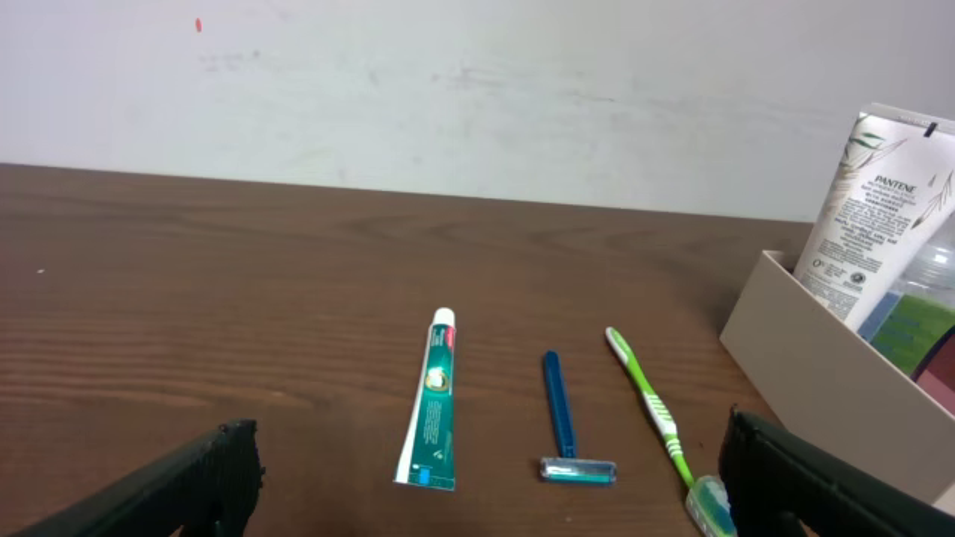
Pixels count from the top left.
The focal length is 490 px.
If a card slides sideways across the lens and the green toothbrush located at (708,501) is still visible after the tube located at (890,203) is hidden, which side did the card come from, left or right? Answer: right
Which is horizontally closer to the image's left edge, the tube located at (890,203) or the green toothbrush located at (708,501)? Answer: the green toothbrush
